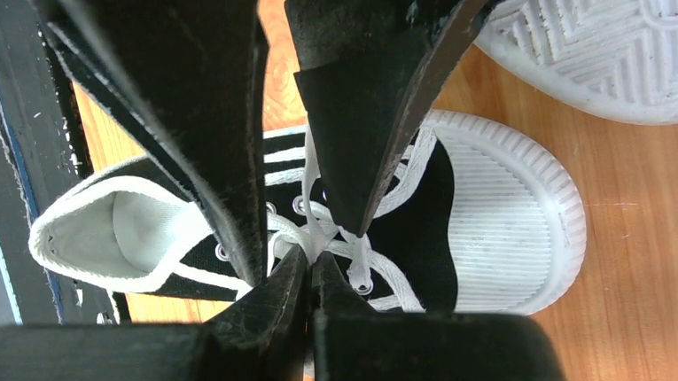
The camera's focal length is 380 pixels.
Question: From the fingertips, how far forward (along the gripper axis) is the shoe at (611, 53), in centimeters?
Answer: 3.7 cm

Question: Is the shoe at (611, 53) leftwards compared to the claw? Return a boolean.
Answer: False

